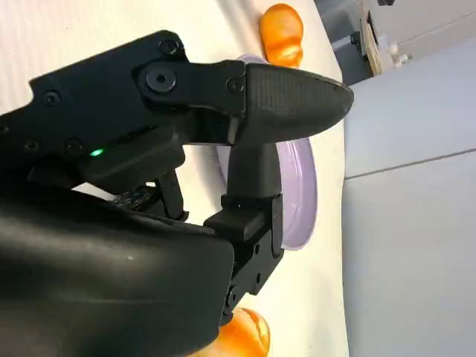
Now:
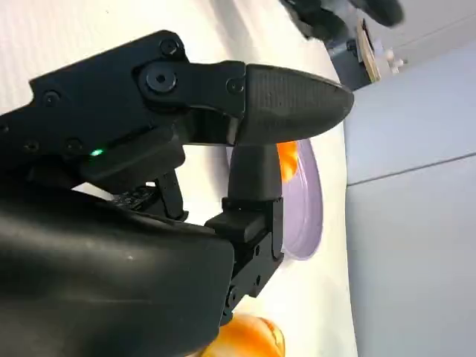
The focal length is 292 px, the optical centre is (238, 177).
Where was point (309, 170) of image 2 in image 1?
[304, 162]
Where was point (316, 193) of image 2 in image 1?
[311, 183]
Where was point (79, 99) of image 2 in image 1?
on the gripper
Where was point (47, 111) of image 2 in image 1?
on the gripper
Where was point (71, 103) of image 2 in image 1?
on the gripper
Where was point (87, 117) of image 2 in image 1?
on the gripper
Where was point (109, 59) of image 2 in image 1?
on the gripper
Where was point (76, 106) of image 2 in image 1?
on the gripper
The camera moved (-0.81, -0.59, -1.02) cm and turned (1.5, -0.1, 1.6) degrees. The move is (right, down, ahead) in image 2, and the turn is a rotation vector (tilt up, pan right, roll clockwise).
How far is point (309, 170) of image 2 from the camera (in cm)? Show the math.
In image 1: (304, 162)
Lens distortion: small
Without the rotation = (304, 162) rotated by (-1.5, 0.1, -1.6) degrees = (304, 168)
Disparity in x = 304 − 309 = -5 px, too small to triangulate
Estimated depth ≈ 39.1 cm
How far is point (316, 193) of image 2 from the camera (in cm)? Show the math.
In image 1: (311, 183)
Lens distortion: small
Without the rotation = (311, 183) rotated by (-1.5, 0.1, -1.6) degrees = (312, 189)
Disparity in x = 312 − 316 = -4 px, too small to triangulate
Estimated depth ≈ 37.9 cm
